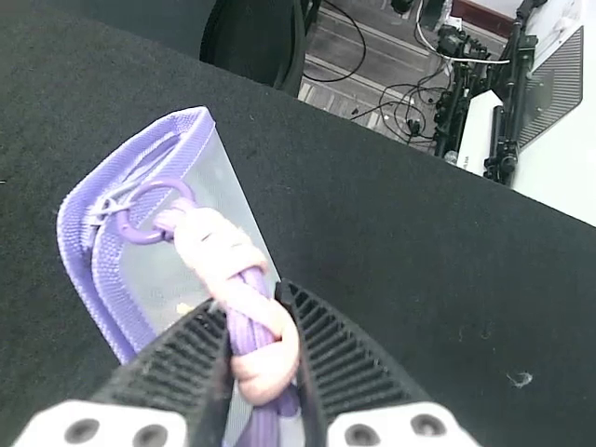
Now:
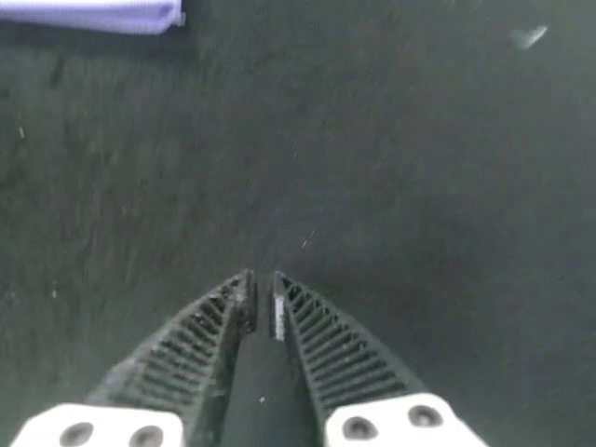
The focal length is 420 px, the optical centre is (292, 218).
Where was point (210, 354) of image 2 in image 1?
on the gripper
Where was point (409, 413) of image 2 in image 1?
on the gripper
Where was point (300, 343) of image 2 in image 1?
on the gripper
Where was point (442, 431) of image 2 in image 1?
on the gripper
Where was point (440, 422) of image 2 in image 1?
on the gripper
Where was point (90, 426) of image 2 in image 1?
on the gripper
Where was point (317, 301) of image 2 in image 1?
on the gripper
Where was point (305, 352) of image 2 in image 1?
on the gripper
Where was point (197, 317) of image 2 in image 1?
on the gripper
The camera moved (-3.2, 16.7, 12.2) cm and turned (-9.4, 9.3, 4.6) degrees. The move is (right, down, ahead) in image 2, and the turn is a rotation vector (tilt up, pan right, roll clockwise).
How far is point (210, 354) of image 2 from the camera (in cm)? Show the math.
In image 1: it moves with the camera, so can't triangulate
Depth by eye ~ 9.4 cm
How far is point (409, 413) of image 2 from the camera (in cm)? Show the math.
In image 1: it moves with the camera, so can't triangulate
Depth by eye ~ 7.8 cm
